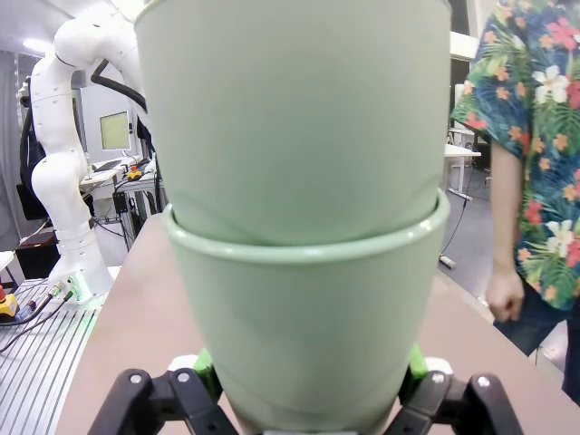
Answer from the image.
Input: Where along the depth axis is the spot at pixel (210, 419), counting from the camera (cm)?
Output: 7.6 cm
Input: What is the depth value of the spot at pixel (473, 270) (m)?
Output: 1.967 m
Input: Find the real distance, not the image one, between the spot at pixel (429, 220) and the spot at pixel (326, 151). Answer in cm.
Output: 2.8 cm
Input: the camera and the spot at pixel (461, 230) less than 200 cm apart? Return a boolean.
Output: false
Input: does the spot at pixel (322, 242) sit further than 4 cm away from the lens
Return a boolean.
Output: true
